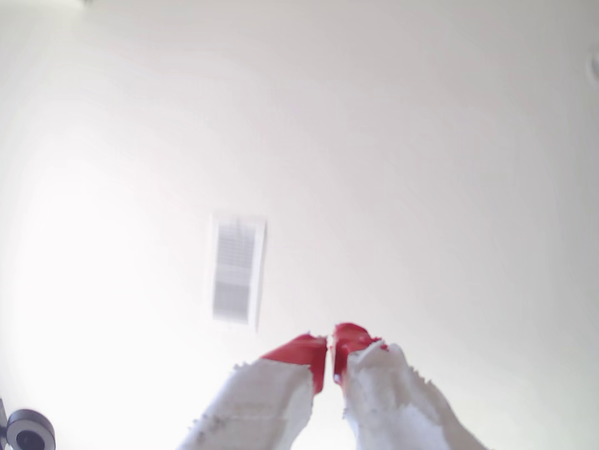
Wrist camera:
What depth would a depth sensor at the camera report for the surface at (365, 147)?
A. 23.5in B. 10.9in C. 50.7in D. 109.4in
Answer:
A.
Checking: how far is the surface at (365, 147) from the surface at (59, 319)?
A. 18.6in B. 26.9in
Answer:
A.
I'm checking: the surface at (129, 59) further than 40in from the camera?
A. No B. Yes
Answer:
A.
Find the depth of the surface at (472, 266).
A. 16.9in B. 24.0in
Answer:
B.
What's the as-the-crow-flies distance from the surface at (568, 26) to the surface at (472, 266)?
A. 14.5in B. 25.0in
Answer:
A.
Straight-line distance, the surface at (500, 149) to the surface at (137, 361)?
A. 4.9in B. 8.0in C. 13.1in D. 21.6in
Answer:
D.
